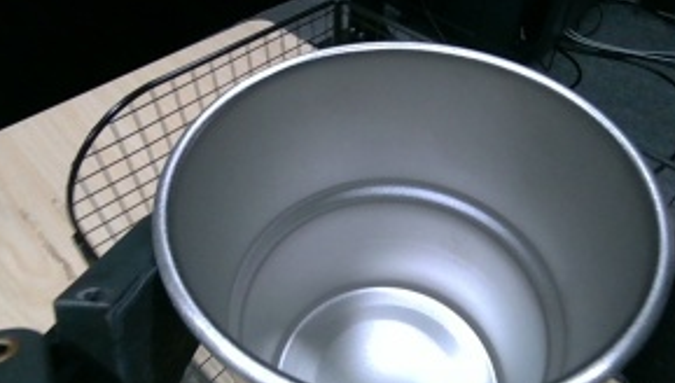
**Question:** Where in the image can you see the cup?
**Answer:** (412, 253)

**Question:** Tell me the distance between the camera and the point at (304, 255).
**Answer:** Around 115 millimetres.

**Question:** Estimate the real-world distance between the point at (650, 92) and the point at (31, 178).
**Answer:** Around 1818 millimetres.

